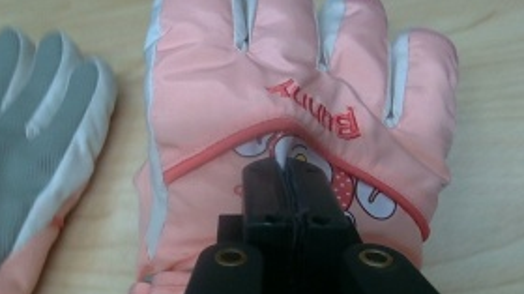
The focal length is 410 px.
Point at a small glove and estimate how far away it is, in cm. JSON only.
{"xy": [279, 83], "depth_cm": 11.6}
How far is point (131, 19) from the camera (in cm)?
25.6
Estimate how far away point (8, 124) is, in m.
0.19
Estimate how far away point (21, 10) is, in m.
0.29
